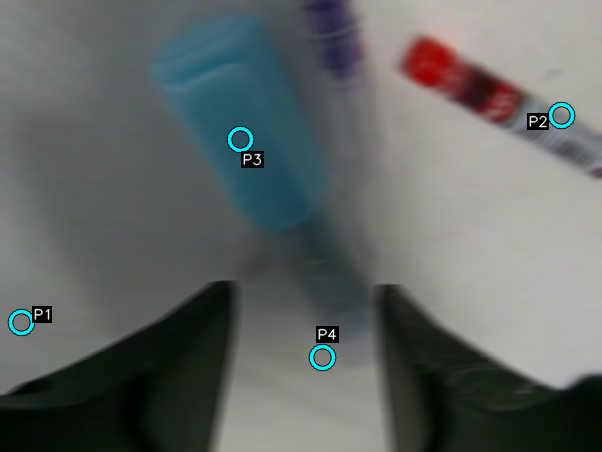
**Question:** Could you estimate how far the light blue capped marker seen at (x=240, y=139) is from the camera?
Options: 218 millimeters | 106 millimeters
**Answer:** 106 millimeters

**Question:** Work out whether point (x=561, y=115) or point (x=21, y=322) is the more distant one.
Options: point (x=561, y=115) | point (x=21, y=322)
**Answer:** point (x=21, y=322)

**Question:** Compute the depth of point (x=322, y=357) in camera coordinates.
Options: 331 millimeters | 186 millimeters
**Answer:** 186 millimeters

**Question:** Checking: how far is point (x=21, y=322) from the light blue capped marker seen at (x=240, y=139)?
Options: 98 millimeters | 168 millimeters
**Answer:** 98 millimeters

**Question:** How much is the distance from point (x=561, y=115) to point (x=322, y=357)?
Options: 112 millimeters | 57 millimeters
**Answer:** 112 millimeters

